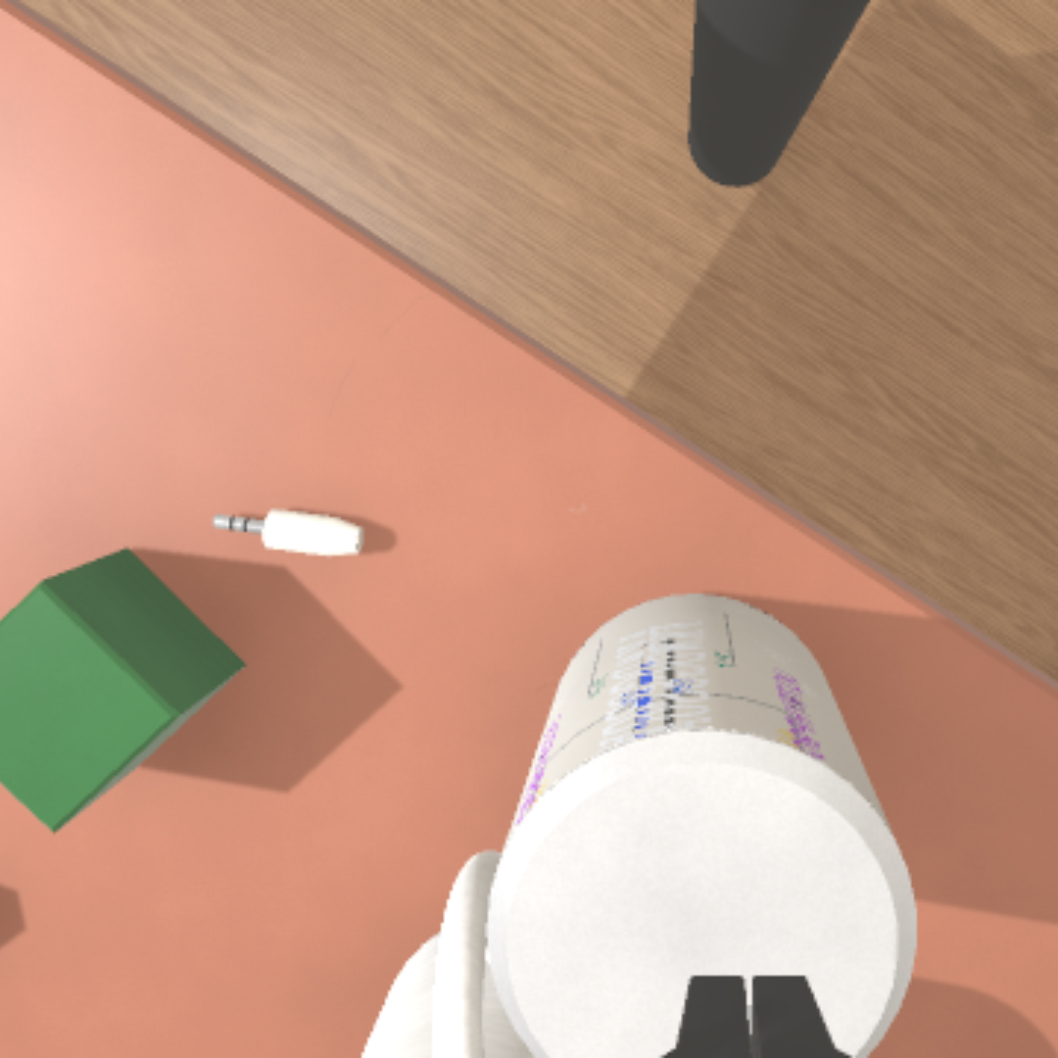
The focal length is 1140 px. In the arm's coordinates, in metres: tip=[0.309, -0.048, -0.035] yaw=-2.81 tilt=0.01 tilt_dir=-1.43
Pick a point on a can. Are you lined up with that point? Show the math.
Can: pixel (695, 841)
Going straight down, the gripper lands at: (737, 916)
Error right in the picture ≈ -0.007 m
Error up in the picture ≈ 0.013 m
Picture right, in the arm's axes = (cos(yaw), sin(yaw)) = (cos(-2.81), sin(-2.81)) = (-0.946, -0.326)
Picture up, in the arm's axes = (-sin(yaw), cos(yaw)) = (0.326, -0.946)
Move = error right · picture right + error up · picture up = -0.007 · (-0.946, -0.326) + 0.013 · (0.326, -0.946) = (0.011, -0.010) m
Goal = tip + move = (0.309, -0.048) + (0.011, -0.010) = (0.320, -0.058) m
Distance to move = √(0.011² + (-0.010)²) = 0.015 m
Lined up (within 0.02 m)? 0.015 < 0.02, so yes
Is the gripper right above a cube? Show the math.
Cube: pixel (80, 686)
Going straight down, the gripper lands at: (737, 916)
Error right in the picture ≈ -0.143 m
Error up in the picture ≈ 0.018 m
Picture right, in the arm's axes = (cos(yaw), sin(yaw)) = (cos(-2.81), sin(-2.81)) = (-0.946, -0.326)
Picture up, in the arm's axes = (-sin(yaw), cos(yaw)) = (0.326, -0.946)
Move = error right · picture right + error up · picture up = -0.143 · (-0.946, -0.326) + 0.018 · (0.326, -0.946) = (0.141, 0.030) m
Goal = tip + move = (0.309, -0.048) + (0.141, 0.030) = (0.450, -0.018) m
Distance to move = √(0.141² + 0.030²) = 0.144 m
Lined up (within 0.02 m)? 0.144 ≥ 0.02, so no
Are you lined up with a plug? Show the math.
Plug: pixel (298, 533)
Going straight down, the gripper lands at: (737, 916)
Error right in the picture ≈ -0.103 m
Error up in the picture ≈ 0.047 m
Picture right, in the arm's axes = (cos(yaw), sin(yaw)) = (cos(-2.81), sin(-2.81)) = (-0.946, -0.326)
Picture up, in the arm's axes = (-sin(yaw), cos(yaw)) = (0.326, -0.946)
Move = error right · picture right + error up · picture up = -0.103 · (-0.946, -0.326) + 0.047 · (0.326, -0.946) = (0.113, -0.011) m
Goal = tip + move = (0.309, -0.048) + (0.113, -0.011) = (0.422, -0.059) m
Distance to move = √(0.113² + (-0.011)²) = 0.114 m
Lined up (within 0.02 m)? 0.114 ≥ 0.02, so no
